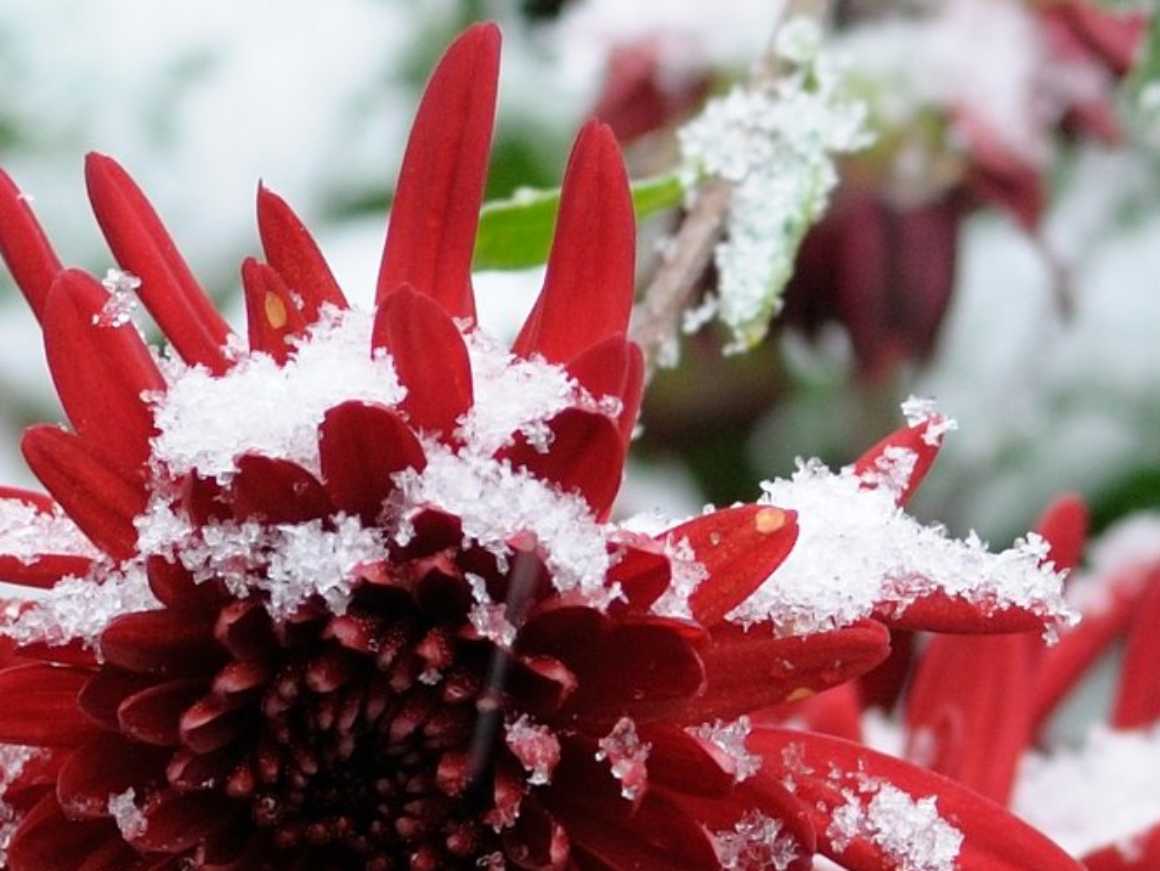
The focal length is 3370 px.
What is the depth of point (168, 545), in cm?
16.9
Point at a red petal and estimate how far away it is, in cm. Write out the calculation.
Pixel: (443, 177)
Opposite edges: (421, 290), (475, 27)
Size in pixels = √((475 − 421)² + (290 − 27)²) = 268 px
Actual size ≈ 1.4 cm
Distance from the camera = focal length × actual size ÷ size in pixels = 3370 × 1.4 ÷ 268 = 17.6 cm
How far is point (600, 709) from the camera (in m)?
0.169
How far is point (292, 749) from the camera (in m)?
0.175
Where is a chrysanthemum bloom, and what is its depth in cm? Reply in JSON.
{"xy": [398, 730], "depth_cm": 17.3}
